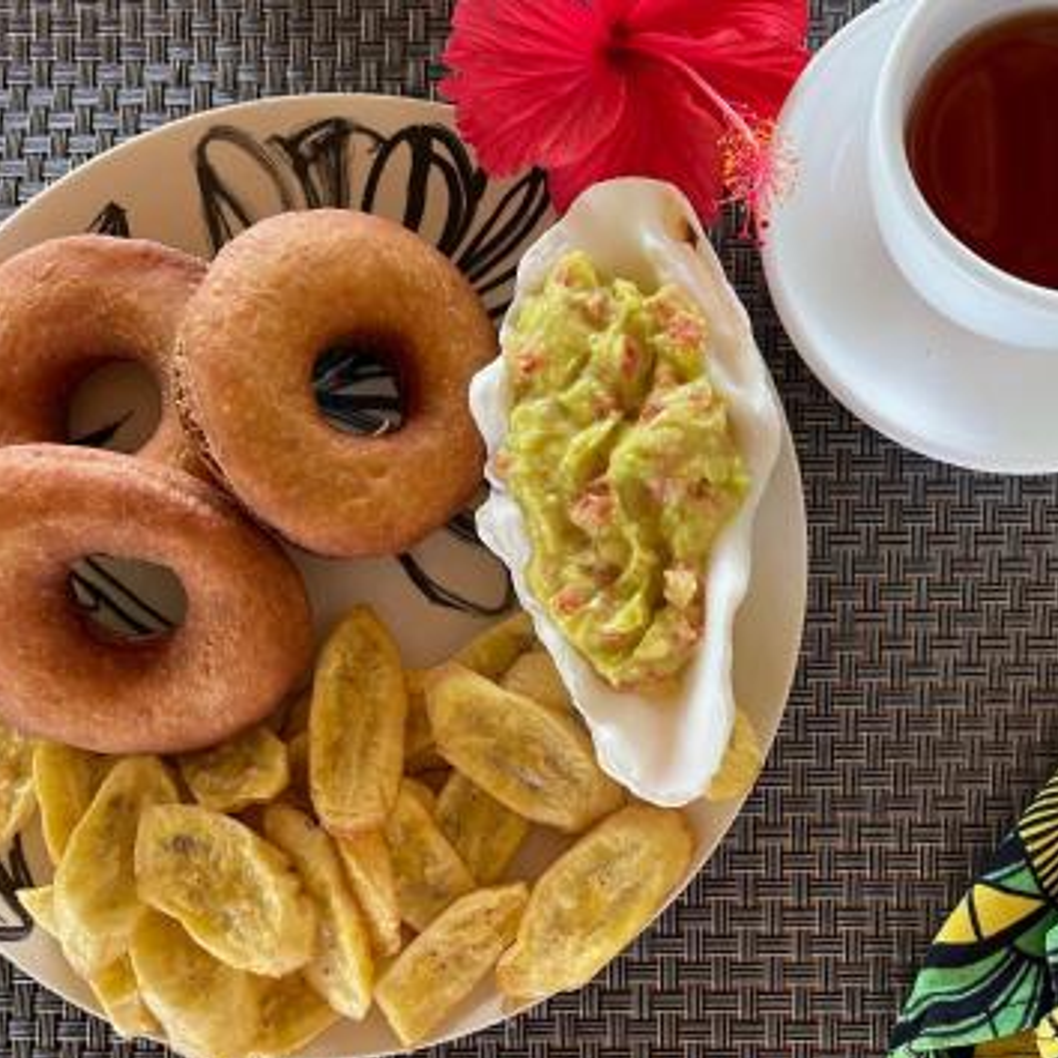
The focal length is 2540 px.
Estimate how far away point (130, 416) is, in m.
0.748
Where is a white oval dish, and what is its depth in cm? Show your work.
Location: (742, 378)
Endpoints: (635, 180), (659, 802)
Size in pixels = √((659 − 635)² + (802 − 180)²) = 622 px
Actual size ≈ 16.8 cm
Depth = focal length × actual size ÷ size in pixels = 2540 × 16.8 ÷ 622 = 68.6 cm
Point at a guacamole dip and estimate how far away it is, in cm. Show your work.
Location: (620, 467)
Endpoints: (584, 255), (644, 685)
Size in pixels = √((644 − 584)² + (685 − 255)²) = 434 px
Actual size ≈ 11.5 cm
Depth = focal length × actual size ÷ size in pixels = 2540 × 11.5 ÷ 434 = 67.3 cm
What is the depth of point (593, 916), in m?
0.719
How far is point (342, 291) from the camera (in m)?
0.706
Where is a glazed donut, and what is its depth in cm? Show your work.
Location: (279, 360)
Endpoints: (285, 213), (387, 551)
Size in pixels = √((387 − 285)² + (551 − 213)²) = 353 px
Actual size ≈ 9.8 cm
Depth = focal length × actual size ÷ size in pixels = 2540 × 9.8 ÷ 353 = 70.5 cm
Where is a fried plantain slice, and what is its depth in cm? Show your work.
Location: (357, 724)
Endpoints: (351, 832), (363, 608)
Size in pixels = √((363 − 351)² + (832 − 608)²) = 224 px
Actual size ≈ 6.4 cm
Depth = focal length × actual size ÷ size in pixels = 2540 × 6.4 ÷ 224 = 72.6 cm
